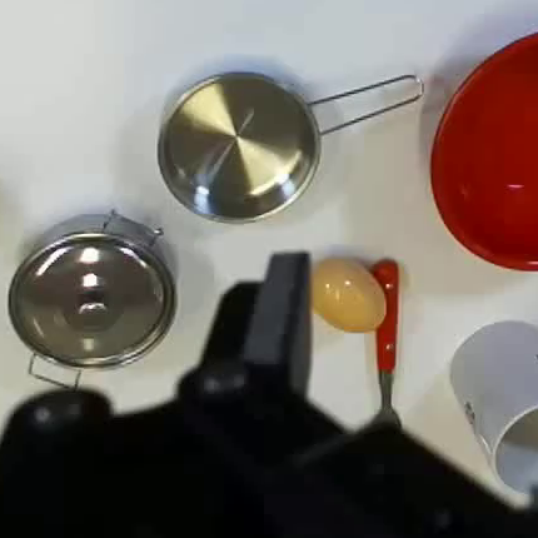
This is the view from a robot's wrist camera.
Say the knobbed lid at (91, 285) is blown rightward. Does it drift toward the middle or the edge of the image?
1) the middle 2) the edge
-> 1)
From the camera's view, which of the two is not the rightmost: the knobbed lid or the white mug?
1) the white mug 2) the knobbed lid
-> 2)
To move the egg at (348, 294) onto the spot of the white mug by the shortest path, which way does it go in the image, left or right?
1) left 2) right
-> 2)
With y growing downward, would a filter keeping objects whose y is smaller than the y of the white mug keep the egg at (348, 294)?
1) yes 2) no
-> 1)
